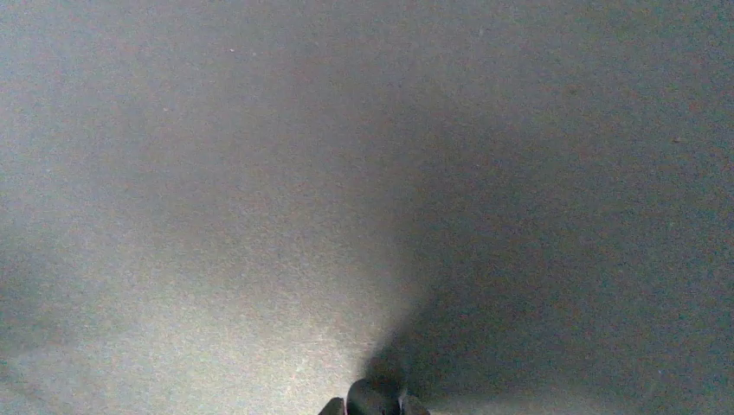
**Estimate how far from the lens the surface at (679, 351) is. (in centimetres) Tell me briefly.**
Relative to the camera, the surface at (679, 351) sits at a depth of 9.4 centimetres.

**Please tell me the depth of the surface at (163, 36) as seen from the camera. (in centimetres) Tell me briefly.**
The surface at (163, 36) has a depth from the camera of 14.9 centimetres.

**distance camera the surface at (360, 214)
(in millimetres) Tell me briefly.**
The estimated depth of the surface at (360, 214) from the camera is 121 millimetres.

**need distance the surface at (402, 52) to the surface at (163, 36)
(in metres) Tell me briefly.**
Measured point to point, the surface at (402, 52) and the surface at (163, 36) are 0.100 metres apart.

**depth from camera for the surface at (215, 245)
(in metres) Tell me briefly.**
From the lens, the surface at (215, 245) is about 0.139 metres away.

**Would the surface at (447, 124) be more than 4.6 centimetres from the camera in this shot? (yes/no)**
Yes.

